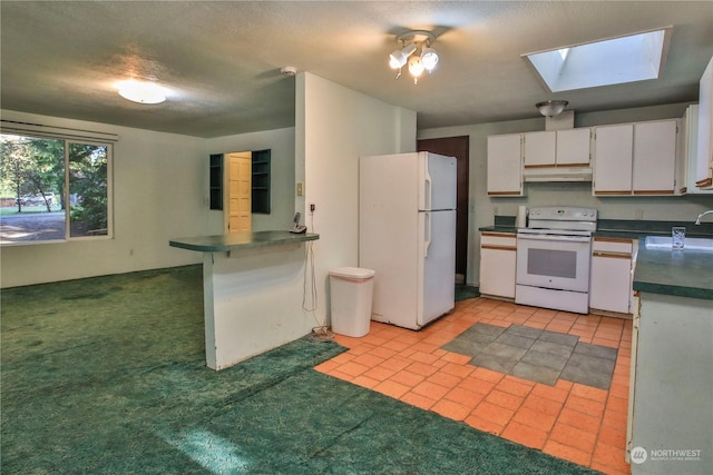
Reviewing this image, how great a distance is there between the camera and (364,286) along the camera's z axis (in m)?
3.54

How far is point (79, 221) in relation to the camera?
5.75m

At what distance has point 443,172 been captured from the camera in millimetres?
3943

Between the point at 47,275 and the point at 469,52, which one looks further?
the point at 47,275

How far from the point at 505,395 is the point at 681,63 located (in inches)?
110

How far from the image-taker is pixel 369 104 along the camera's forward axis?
415cm

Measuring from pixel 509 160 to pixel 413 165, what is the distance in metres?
1.90

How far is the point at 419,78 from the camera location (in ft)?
11.5

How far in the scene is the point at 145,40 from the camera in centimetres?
271

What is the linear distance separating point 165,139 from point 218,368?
5062 mm

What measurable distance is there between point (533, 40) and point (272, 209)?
465 cm

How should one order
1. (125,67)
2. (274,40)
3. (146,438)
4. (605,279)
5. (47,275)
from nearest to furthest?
(146,438)
(274,40)
(125,67)
(605,279)
(47,275)

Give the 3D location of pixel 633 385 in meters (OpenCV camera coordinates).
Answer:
(1.21, 0.65, 1.73)

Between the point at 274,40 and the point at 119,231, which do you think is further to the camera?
the point at 119,231

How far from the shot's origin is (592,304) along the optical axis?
14.0 feet

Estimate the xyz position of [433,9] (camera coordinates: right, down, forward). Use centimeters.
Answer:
(43, -126, 220)

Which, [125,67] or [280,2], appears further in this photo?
[125,67]

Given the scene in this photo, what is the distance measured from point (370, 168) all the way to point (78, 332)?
309 cm

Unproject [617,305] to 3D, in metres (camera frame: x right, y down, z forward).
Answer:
(2.70, 0.70, 4.12)

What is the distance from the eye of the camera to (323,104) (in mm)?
3568

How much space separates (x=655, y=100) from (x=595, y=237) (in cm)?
152

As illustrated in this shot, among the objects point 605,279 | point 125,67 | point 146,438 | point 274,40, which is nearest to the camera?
point 146,438

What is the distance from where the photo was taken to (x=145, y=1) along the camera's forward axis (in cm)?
217
